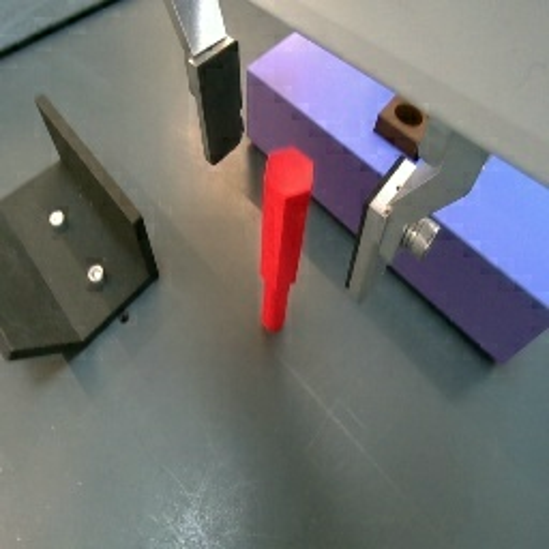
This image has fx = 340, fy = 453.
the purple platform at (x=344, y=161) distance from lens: 22.6 cm
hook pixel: Not visible
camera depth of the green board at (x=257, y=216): No green board in this image
